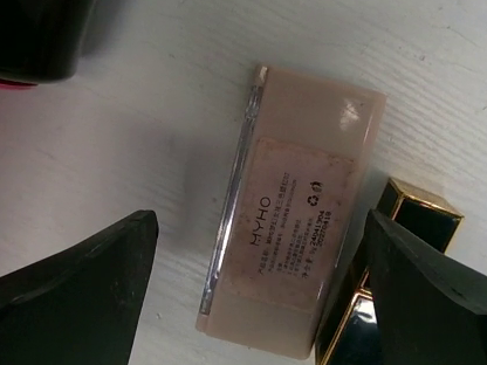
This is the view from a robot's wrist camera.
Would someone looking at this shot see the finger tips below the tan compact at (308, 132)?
Yes
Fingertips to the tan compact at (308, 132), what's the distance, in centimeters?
Approximately 3.5cm
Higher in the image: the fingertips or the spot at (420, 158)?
The spot at (420, 158)
